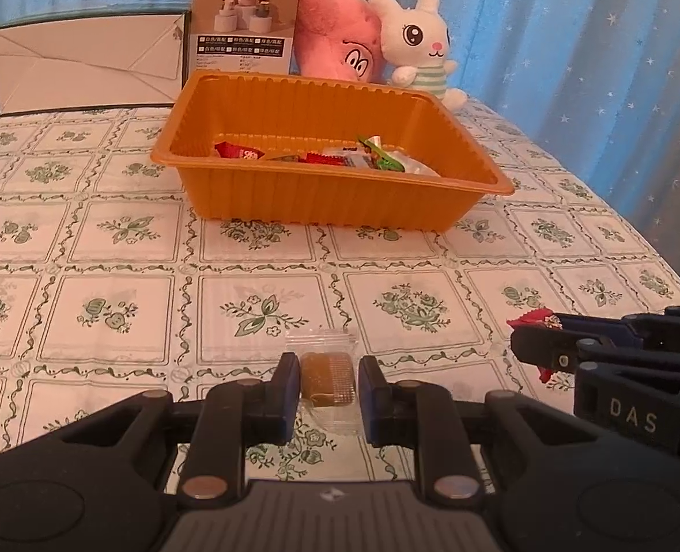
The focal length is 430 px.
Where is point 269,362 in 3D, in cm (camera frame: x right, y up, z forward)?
(-4.1, -5.0, 24.4)

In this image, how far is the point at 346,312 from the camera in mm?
285

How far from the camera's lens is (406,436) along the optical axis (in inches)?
3.72

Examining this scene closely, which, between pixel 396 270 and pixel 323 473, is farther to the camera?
pixel 396 270

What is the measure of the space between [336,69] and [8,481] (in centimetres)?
54.8

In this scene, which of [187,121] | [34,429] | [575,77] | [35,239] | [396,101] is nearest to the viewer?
[34,429]

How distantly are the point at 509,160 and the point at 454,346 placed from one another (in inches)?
13.87

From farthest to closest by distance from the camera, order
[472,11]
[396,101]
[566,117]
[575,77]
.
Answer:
1. [566,117]
2. [575,77]
3. [472,11]
4. [396,101]

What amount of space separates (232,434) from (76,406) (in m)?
0.174

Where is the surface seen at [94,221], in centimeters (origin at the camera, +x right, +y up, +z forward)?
(-19.7, 4.2, 30.5)

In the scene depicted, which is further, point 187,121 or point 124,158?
point 124,158

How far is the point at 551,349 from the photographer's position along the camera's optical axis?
179 mm

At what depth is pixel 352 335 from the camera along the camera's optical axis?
27.1cm

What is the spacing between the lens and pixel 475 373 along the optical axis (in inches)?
10.32

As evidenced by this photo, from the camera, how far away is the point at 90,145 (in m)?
0.387

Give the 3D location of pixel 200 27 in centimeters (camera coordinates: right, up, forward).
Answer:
(-17.2, 30.6, 44.8)

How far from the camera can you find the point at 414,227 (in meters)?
0.358

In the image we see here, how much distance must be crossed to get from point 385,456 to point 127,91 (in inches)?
19.65

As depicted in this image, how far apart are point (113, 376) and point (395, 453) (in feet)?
0.525

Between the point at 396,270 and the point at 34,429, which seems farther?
the point at 396,270

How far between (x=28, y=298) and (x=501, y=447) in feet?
0.951

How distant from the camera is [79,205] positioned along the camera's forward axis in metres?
0.312

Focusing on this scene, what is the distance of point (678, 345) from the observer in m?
0.149
